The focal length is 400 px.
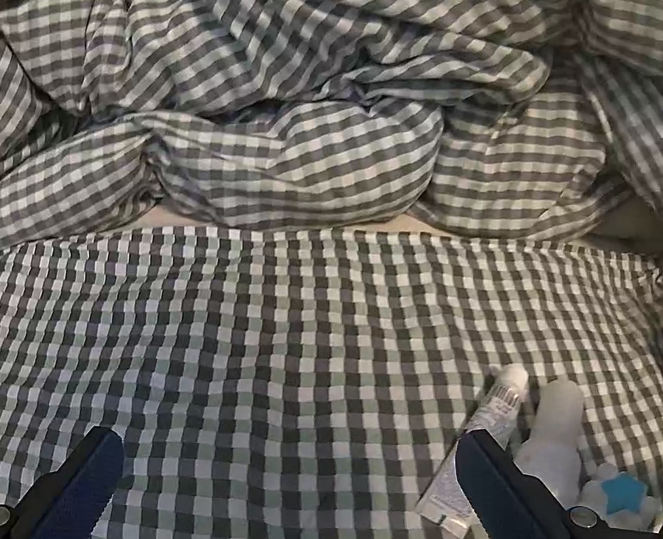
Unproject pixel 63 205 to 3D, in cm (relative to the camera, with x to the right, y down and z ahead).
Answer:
(-22.2, -6.0, 28.4)

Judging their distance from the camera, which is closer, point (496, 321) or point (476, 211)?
point (496, 321)

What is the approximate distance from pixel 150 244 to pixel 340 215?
158 millimetres

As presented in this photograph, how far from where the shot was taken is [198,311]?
26.8 cm

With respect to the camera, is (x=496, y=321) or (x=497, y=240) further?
(x=497, y=240)

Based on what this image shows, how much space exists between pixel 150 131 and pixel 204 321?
0.547ft

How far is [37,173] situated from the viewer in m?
0.276

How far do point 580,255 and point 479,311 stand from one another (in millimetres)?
151

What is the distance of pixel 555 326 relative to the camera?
290mm

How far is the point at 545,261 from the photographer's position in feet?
1.095

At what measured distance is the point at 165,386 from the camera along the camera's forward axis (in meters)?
0.223

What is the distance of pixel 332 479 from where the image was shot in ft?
0.627

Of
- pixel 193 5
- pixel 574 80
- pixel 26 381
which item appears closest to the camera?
pixel 26 381

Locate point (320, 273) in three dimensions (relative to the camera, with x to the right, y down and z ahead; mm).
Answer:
(-9, 3, 306)

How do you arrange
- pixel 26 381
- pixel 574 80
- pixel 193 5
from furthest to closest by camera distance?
pixel 574 80 > pixel 193 5 > pixel 26 381

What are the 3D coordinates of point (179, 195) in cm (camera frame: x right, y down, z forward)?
(-13.3, -6.8, 33.8)

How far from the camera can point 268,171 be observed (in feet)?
1.052

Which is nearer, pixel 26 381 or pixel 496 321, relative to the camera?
pixel 26 381

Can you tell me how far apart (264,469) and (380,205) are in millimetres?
228

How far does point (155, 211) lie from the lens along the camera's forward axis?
35.7 cm

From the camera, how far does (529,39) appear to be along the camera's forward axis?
0.890 ft

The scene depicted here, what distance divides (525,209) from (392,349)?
192mm

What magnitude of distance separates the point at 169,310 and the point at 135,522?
149 mm
